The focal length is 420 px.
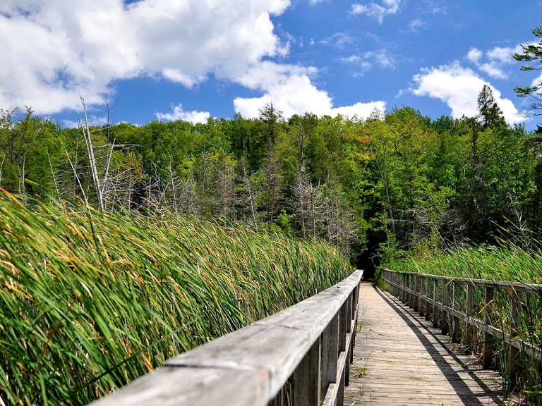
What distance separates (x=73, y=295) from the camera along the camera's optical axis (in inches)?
51.4

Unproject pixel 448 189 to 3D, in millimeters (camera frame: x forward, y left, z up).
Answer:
(36637, -15403, 1194)

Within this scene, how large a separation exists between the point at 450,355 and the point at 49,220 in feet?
17.8

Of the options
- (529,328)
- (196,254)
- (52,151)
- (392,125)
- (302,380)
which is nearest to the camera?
(302,380)

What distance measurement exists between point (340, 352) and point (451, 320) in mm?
3908

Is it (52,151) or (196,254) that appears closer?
(196,254)

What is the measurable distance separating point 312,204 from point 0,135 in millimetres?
24885

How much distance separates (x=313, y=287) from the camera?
4365 mm

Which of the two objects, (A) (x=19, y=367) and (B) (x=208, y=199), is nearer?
(A) (x=19, y=367)

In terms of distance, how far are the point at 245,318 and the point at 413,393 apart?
251cm

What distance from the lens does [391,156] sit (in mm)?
40654

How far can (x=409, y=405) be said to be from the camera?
3.65 metres

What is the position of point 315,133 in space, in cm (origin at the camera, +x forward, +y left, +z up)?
(4492, -471, 745)

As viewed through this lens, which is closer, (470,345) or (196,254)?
(196,254)

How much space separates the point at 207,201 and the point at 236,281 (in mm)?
33341

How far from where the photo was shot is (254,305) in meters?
2.74

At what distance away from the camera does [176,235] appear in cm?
279

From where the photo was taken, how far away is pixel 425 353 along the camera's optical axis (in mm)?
5685

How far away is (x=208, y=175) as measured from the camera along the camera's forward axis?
136 ft

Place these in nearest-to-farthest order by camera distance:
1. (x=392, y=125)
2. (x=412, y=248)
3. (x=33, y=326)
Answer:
(x=33, y=326) < (x=412, y=248) < (x=392, y=125)

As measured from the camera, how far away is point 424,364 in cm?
506

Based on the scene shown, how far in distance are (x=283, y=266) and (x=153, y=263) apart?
81.0 inches

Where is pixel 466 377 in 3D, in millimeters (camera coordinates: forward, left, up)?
(4524, -2097, -1872)
